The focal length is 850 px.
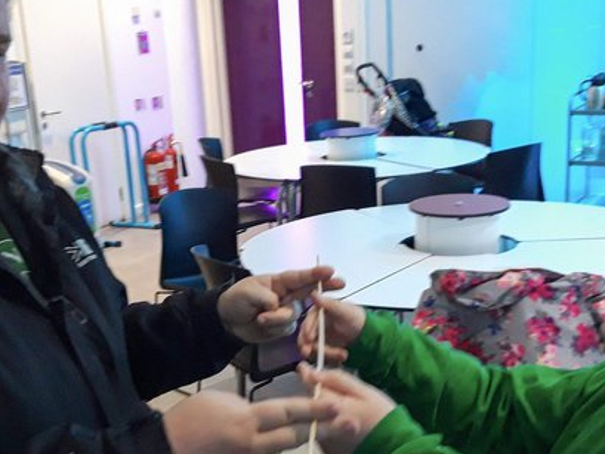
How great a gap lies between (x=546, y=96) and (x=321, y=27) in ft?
7.39

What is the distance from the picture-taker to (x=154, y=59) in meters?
8.03

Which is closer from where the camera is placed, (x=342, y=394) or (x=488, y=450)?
(x=342, y=394)

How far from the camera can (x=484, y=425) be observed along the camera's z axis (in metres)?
1.15

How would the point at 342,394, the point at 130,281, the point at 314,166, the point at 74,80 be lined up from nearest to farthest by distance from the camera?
the point at 342,394
the point at 314,166
the point at 130,281
the point at 74,80

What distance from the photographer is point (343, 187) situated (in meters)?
4.33

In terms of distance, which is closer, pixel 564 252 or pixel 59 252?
pixel 59 252

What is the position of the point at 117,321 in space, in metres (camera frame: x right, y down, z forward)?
(-0.28, 0.14, 1.27)

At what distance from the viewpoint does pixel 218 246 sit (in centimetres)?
414

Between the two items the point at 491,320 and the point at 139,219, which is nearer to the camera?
the point at 491,320

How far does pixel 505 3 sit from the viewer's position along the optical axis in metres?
7.31

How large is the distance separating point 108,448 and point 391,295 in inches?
72.4

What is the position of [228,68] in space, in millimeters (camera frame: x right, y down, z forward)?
(-744, -1580, 8760)

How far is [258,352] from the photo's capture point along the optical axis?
315cm

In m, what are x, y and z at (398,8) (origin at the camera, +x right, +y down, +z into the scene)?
(0.84, -1.91, 7.67)

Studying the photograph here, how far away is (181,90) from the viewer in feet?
27.7

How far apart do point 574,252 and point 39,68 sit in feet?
15.9

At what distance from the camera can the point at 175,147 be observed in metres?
8.02

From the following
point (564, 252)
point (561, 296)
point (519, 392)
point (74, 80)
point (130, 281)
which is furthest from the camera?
point (74, 80)

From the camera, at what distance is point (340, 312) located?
1210 mm

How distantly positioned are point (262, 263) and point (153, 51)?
5416mm

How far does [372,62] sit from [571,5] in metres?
1.68

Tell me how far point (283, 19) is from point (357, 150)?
12.1 ft
